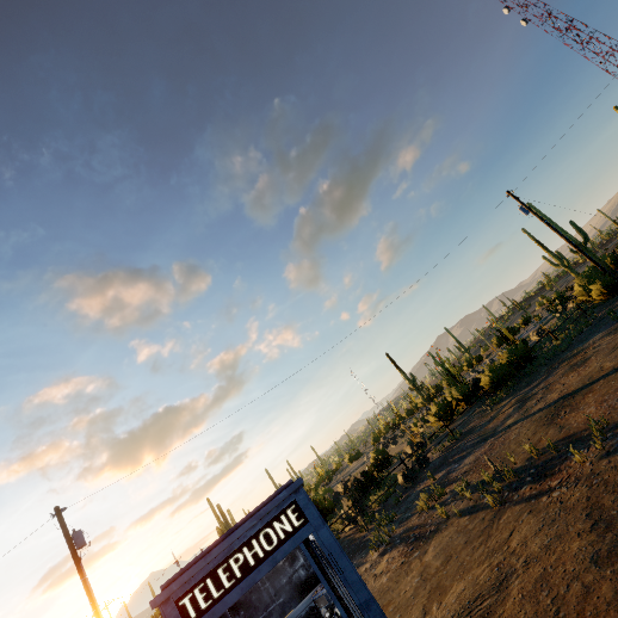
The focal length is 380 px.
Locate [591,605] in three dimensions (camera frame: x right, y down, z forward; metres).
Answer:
(2.91, 3.02, 3.94)

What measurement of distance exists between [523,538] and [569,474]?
5.06 feet

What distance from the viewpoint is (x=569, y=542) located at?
5041 mm

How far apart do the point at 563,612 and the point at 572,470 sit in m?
3.25

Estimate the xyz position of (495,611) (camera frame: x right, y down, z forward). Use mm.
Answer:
(2471, 3928, 5116)

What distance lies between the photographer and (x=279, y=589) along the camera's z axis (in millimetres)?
3159

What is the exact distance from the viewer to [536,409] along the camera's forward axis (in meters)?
11.9

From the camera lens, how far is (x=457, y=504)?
993 cm

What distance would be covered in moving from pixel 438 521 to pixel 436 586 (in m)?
3.04

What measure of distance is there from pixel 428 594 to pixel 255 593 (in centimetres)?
537

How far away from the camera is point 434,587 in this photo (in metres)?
7.02

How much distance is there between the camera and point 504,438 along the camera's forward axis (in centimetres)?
1186

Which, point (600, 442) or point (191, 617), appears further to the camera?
point (600, 442)

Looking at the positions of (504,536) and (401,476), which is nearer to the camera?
(504,536)

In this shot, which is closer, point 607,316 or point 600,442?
point 600,442

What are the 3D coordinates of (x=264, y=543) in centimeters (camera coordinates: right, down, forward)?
(-25, 141, 245)

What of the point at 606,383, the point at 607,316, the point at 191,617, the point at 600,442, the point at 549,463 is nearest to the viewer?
the point at 191,617

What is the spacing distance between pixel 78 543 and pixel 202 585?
64.7ft

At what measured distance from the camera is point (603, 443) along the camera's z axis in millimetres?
6622

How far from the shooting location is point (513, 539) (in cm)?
626

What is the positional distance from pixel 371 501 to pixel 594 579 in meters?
15.7

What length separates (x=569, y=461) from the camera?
23.2 ft

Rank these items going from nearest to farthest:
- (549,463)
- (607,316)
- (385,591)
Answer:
(549,463)
(385,591)
(607,316)
